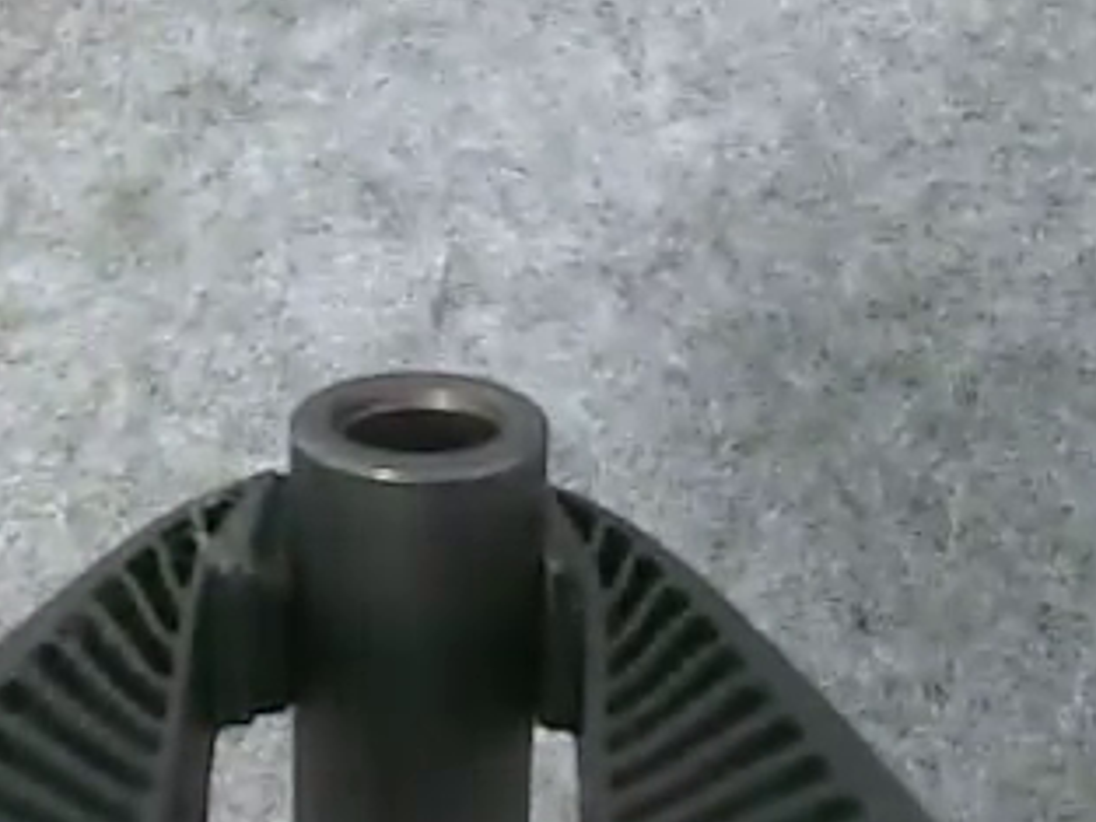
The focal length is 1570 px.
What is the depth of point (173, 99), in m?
0.292
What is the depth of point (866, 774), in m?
0.094
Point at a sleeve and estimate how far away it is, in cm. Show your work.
Position in the image: (414, 687)
Edge pixels: (295, 634), (544, 634)
Size in the image = 544 - 295 = 249 px
Actual size: about 1.9 cm
Distance = focal length * actual size / size in the image = 1570 * 1.9 / 249 = 12.0 cm
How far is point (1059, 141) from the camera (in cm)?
25.3
